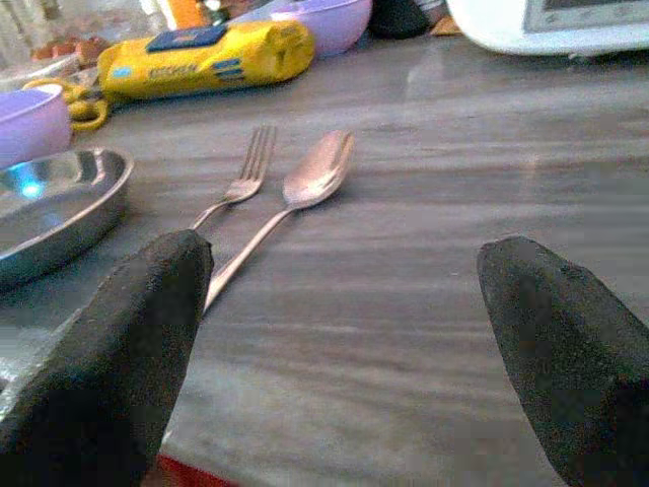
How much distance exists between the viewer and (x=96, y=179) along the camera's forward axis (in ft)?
1.112

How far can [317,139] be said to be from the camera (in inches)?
13.52

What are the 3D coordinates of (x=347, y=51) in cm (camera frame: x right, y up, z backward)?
(3.3, 27.1, -60.1)

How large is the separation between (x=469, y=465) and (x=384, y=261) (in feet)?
0.324

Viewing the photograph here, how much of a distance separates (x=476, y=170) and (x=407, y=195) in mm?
47

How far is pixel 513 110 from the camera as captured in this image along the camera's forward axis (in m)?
0.311

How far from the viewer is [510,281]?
0.278 feet

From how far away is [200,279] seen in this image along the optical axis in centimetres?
9.1

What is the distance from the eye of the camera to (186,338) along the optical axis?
0.082 meters

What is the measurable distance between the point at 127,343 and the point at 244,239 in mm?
179

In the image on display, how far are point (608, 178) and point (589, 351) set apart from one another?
0.196 metres

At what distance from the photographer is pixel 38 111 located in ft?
1.098

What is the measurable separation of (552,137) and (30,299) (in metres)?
0.338

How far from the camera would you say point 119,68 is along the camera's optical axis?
20.08 inches

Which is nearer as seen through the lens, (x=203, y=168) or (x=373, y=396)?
(x=373, y=396)

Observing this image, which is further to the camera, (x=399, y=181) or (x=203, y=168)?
(x=203, y=168)

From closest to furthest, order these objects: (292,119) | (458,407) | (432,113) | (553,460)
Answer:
(553,460), (458,407), (432,113), (292,119)

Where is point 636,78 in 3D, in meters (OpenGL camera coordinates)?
(0.238, 0.119, -0.311)

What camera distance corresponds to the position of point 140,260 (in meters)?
0.079

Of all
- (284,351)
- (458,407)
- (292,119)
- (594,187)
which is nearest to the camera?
(458,407)

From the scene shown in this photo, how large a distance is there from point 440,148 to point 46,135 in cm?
32.3

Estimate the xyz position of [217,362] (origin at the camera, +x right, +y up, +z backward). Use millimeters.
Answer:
(-45, -53, -168)
